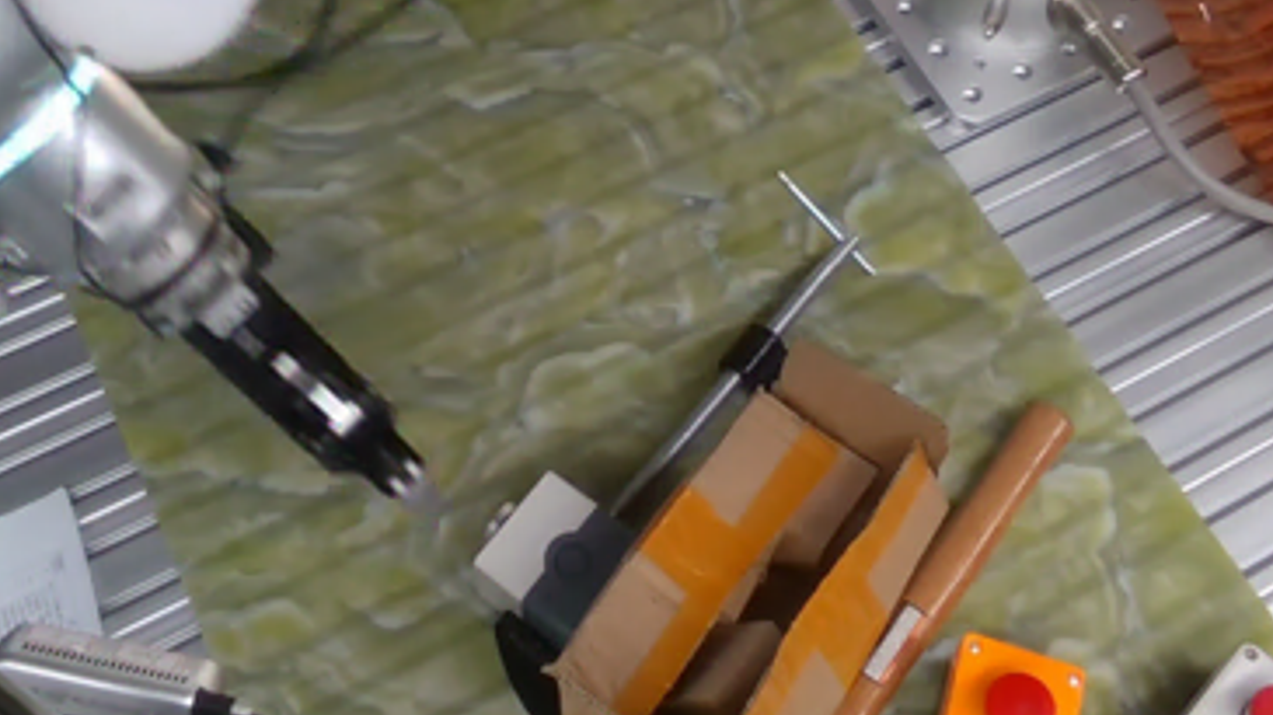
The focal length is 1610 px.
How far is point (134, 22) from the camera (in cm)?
64.4
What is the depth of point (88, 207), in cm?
77.5
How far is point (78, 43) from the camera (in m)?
0.645
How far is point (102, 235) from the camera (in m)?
0.782
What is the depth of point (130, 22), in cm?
64.3
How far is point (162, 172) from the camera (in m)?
0.798
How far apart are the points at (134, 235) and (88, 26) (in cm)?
17.2
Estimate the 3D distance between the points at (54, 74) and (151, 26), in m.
0.137
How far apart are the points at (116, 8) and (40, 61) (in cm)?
13.6
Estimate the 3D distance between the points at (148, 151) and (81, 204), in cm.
4.2
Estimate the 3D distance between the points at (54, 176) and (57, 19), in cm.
14.7
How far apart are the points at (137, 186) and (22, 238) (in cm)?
6.0
